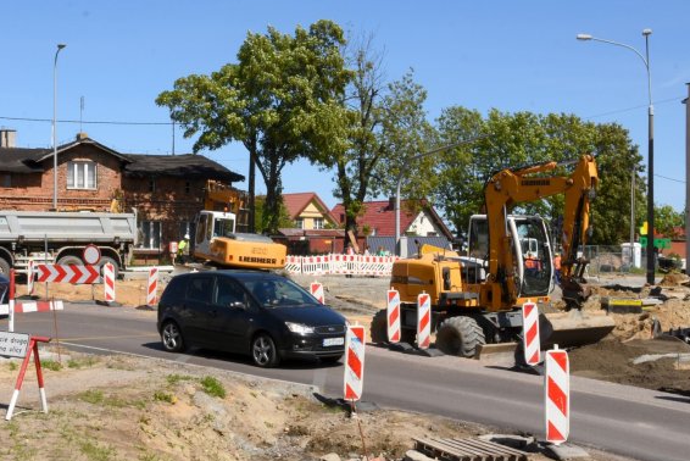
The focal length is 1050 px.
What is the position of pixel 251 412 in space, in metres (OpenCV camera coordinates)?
(-1.18, 2.31, 13.19)

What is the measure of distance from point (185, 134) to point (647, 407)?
45055 mm

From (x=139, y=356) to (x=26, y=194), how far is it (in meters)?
39.8

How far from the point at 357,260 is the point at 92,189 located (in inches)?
616

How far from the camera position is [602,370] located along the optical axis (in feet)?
58.3

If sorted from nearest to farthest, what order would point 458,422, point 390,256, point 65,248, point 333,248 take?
1. point 458,422
2. point 65,248
3. point 390,256
4. point 333,248

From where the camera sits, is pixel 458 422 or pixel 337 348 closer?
pixel 458 422

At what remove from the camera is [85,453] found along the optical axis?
372 inches

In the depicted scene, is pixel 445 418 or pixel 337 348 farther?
pixel 337 348

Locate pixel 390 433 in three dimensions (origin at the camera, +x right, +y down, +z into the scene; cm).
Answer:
(52, 232, 1202)

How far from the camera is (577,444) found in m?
11.9

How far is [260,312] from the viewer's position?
55.7 feet

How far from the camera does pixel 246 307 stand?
17.2m

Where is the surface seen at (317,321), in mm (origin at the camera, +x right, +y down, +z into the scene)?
(-445, 1467, 16914)

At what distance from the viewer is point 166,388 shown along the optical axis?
12992 mm

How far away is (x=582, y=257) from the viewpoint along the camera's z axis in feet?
65.4

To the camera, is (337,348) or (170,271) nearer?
(337,348)

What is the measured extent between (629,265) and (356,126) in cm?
1827

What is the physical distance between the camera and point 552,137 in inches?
3011

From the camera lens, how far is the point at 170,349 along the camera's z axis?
18.3m

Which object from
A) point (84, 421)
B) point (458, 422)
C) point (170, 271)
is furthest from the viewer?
point (170, 271)

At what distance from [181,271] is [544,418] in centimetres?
3188

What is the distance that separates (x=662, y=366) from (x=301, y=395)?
23.0ft
